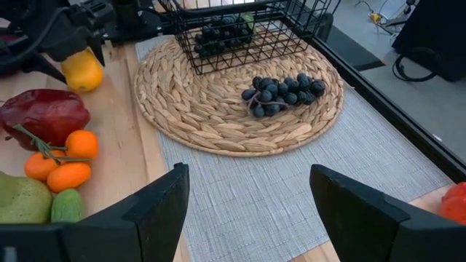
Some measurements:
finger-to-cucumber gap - 23 cm
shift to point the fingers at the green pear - Left 21 cm, down 8 cm
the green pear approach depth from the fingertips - 9 cm
